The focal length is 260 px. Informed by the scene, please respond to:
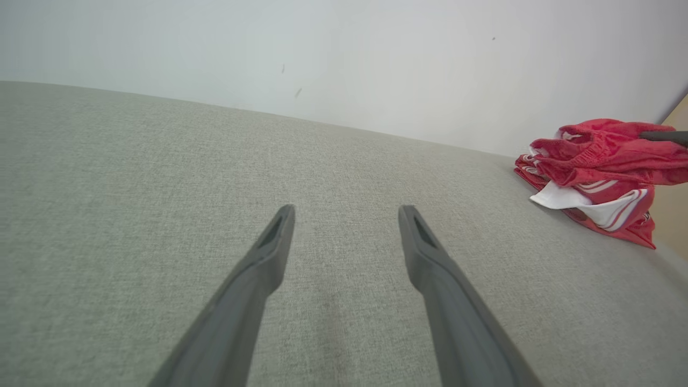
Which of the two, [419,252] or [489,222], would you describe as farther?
[489,222]

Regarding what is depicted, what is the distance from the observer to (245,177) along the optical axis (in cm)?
21.8

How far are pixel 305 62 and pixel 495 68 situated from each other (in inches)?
16.40

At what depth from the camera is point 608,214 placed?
30.0cm

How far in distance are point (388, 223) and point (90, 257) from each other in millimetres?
198

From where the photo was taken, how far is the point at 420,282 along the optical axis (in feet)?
0.270

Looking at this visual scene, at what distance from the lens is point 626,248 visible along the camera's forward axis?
1.114 feet

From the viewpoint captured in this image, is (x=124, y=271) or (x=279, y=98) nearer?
(x=124, y=271)

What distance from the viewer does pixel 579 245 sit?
29.8cm

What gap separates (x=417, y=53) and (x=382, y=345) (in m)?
0.522

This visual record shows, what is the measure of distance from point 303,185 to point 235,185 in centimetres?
5.7

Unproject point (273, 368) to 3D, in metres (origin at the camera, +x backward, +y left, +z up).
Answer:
(-0.124, 0.035, -0.080)

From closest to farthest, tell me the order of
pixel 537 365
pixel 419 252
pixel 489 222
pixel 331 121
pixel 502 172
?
pixel 419 252 < pixel 537 365 < pixel 489 222 < pixel 502 172 < pixel 331 121

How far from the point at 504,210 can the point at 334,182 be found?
211 millimetres

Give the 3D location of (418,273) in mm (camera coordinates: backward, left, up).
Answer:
(-83, -23, -22)

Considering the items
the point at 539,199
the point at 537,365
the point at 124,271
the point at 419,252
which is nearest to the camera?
the point at 419,252

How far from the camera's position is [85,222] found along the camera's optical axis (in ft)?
0.485

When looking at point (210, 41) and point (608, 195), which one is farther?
point (210, 41)

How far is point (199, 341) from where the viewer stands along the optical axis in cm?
5.4

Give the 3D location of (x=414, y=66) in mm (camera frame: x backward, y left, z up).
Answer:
(-505, -135, 274)

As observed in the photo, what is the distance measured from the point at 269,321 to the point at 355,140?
26.2 cm

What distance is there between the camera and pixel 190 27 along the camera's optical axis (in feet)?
1.225

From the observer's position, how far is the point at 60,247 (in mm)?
133
